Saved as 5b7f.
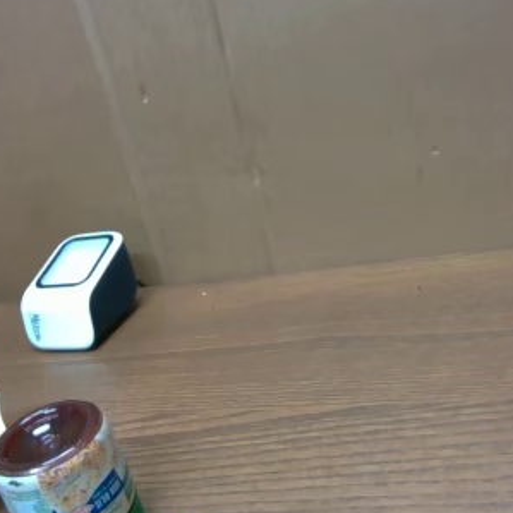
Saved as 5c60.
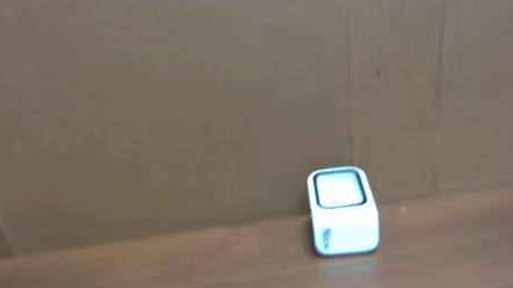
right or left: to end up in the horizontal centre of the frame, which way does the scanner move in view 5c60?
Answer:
Left.
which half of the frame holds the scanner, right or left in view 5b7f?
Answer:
Left.
